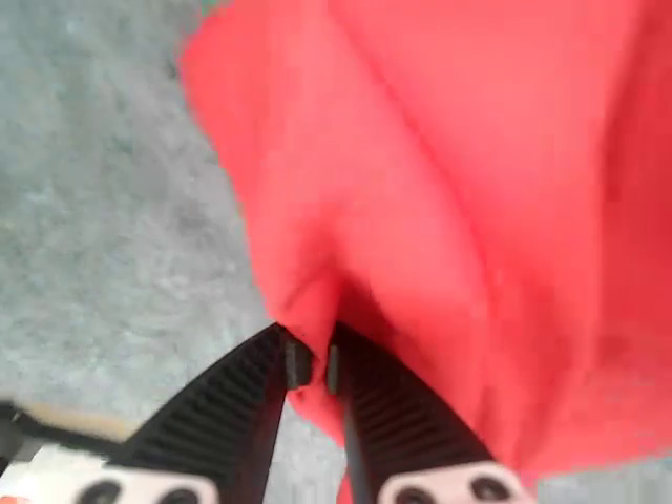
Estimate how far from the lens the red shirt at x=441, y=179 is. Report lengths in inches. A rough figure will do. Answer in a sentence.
Relative to the camera, the red shirt at x=441, y=179 sits at a depth of 4 in.
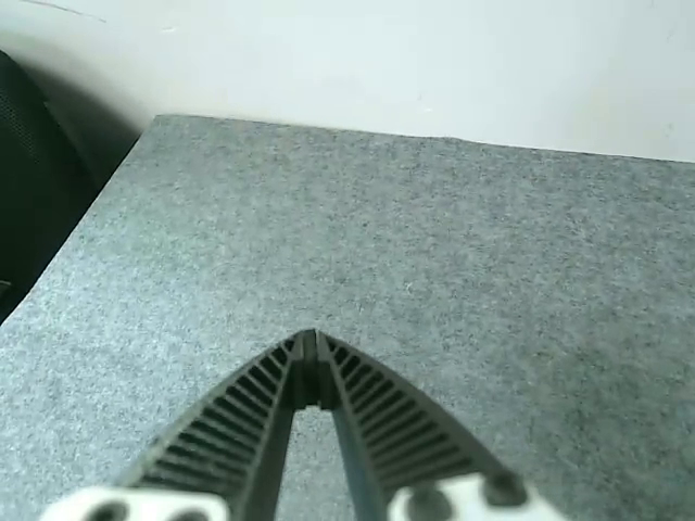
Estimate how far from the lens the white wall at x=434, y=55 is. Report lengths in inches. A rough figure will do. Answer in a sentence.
Relative to the camera, the white wall at x=434, y=55 sits at a depth of 18 in.
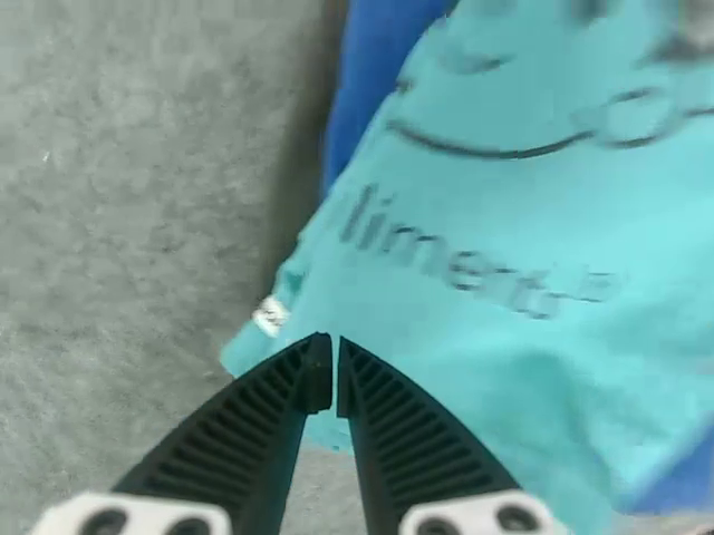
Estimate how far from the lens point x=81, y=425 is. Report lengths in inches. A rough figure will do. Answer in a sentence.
Relative to the camera, point x=81, y=425 sits at a depth of 9 in.
